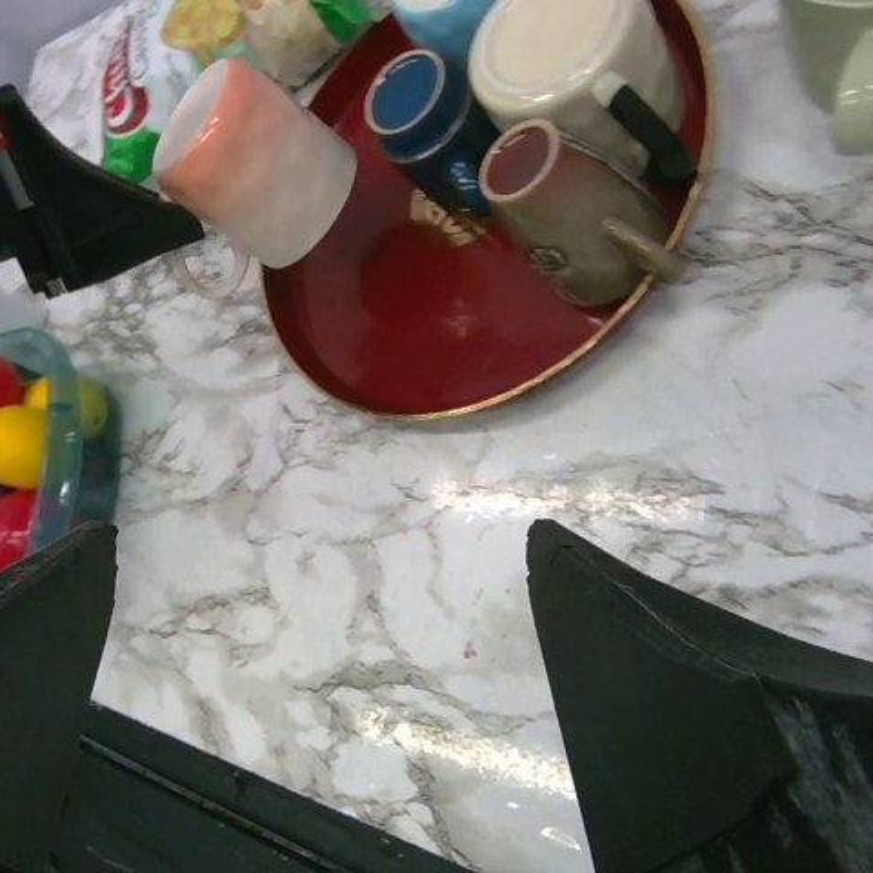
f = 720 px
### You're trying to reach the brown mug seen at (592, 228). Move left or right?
My answer: right.

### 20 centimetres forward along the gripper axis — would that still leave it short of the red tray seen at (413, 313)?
yes

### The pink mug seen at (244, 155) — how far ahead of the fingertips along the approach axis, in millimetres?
275 millimetres.

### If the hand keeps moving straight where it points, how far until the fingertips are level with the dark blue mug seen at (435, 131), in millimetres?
Roughly 292 millimetres.

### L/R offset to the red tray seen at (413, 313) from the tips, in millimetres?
Looks like 50 millimetres right.

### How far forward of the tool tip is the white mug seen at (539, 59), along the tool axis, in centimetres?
27.2 centimetres ahead.

